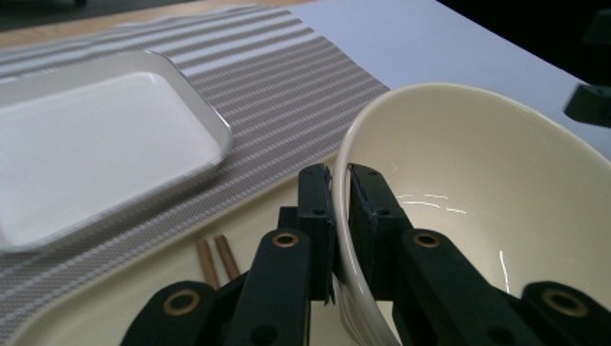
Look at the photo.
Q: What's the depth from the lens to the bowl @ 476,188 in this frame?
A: 16.0 cm from the camera.
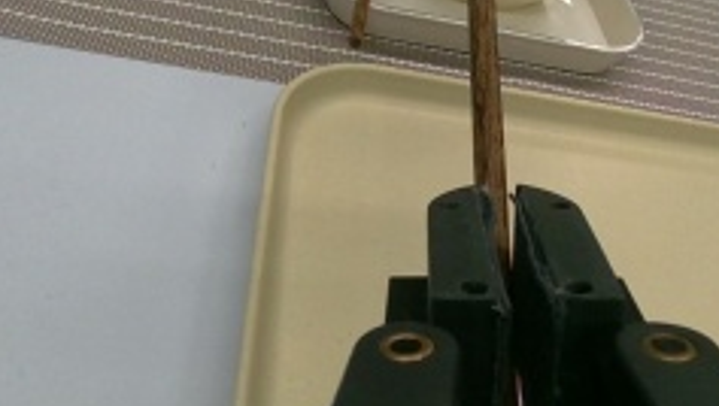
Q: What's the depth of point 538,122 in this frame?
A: 25.1 cm from the camera.
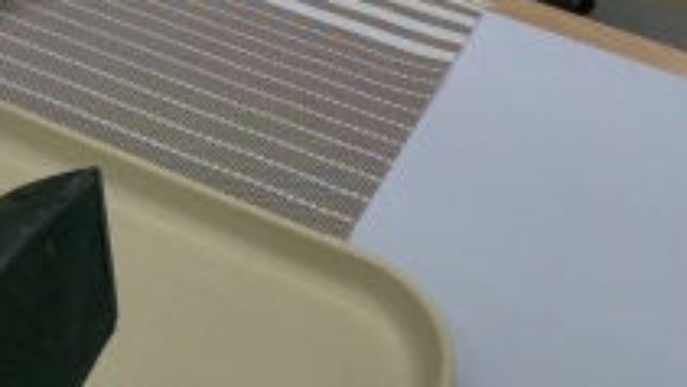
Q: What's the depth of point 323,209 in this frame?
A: 23.0 cm from the camera.
